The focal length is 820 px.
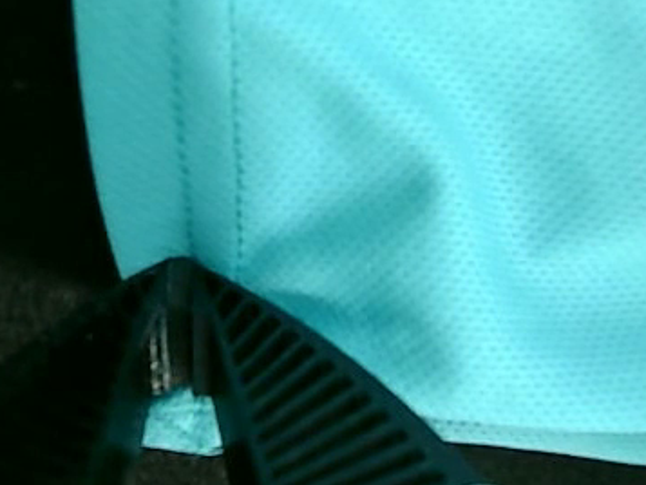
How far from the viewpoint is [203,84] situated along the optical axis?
12.2cm

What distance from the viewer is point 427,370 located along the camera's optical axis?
13.8 centimetres

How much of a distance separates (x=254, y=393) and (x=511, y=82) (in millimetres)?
66

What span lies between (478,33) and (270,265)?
50 mm

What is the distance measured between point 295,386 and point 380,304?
0.125 feet

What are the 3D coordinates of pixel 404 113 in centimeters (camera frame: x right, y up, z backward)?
(1.3, 2.0, -12.6)

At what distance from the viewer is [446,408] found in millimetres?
139

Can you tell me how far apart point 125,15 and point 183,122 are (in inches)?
0.73

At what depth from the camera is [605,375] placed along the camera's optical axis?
14.3 cm

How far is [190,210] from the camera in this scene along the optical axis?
0.427 feet

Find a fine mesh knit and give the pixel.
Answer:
[516,67]

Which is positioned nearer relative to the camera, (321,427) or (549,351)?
(321,427)

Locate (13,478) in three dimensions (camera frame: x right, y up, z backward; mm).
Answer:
(-32, -24, -85)

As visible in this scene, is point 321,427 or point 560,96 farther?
point 560,96

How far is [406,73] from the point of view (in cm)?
12.8

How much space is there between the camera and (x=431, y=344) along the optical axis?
136 millimetres

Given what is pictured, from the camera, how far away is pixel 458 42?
5.06 inches

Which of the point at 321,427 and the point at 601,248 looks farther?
the point at 601,248
